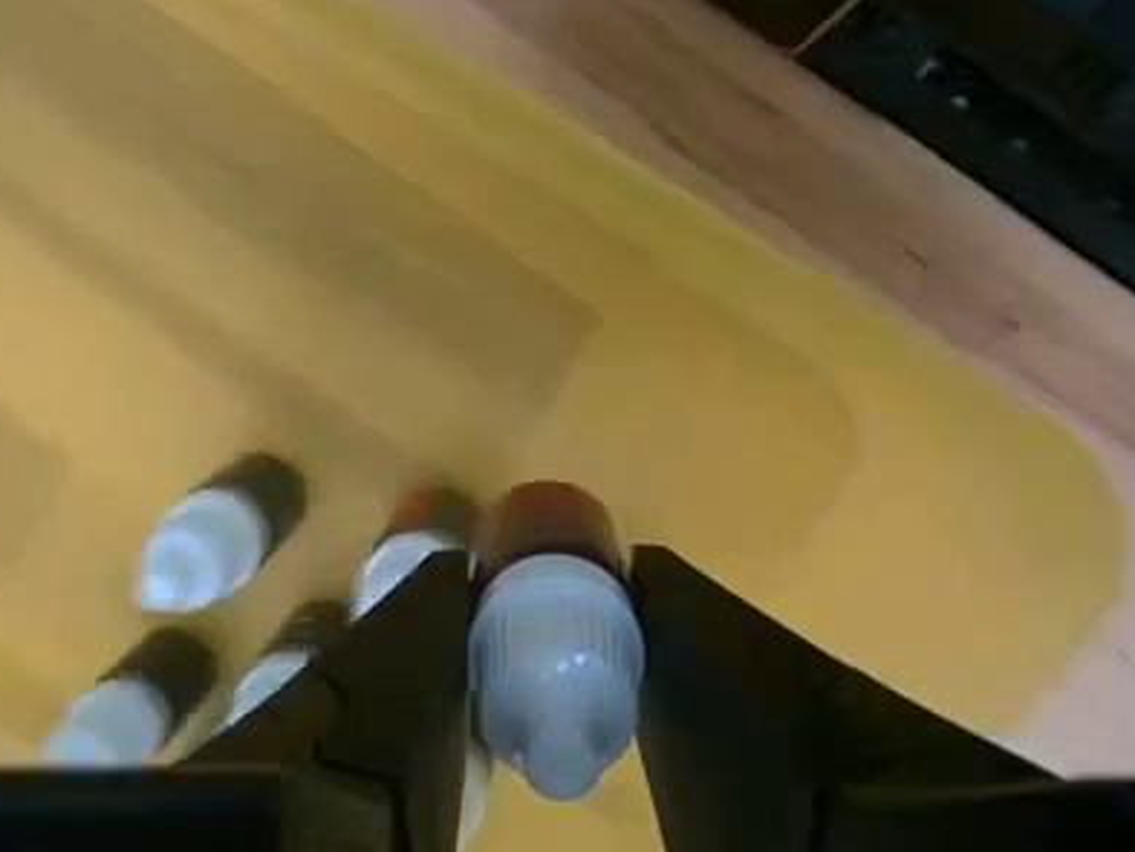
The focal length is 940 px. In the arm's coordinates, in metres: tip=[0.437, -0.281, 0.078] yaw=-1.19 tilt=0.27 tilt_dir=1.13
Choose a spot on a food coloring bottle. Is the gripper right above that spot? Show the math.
Food coloring bottle: at (550, 639)
Where the gripper would land: (559, 597)
Error right in the picture: about 0.002 m
Error up in the picture: about 0.006 m (measured parallel to the ground, though from here the point appears below the landing spot)
Picture right, in the arm's axes = (cos(yaw), sin(yaw)) = (cos(-1.19), sin(-1.19)) = (0.372, -0.928)
Picture up, in the arm's axes = (-sin(yaw), cos(yaw)) = (0.928, 0.372)
Move = error right * picture right + error up * picture up = 0.002 * (0.372, -0.928) + 0.006 * (0.928, 0.372) = (0.006, 0.000) m
New position = tip + move = (0.437, -0.281) + (0.006, 0.000) = (0.443, -0.281) m
Distance to move = sqrt(0.006^2 + 0.000^2) = 0.006 m
Lined up (within 0.02 m)? 0.006 < 0.02, so yes
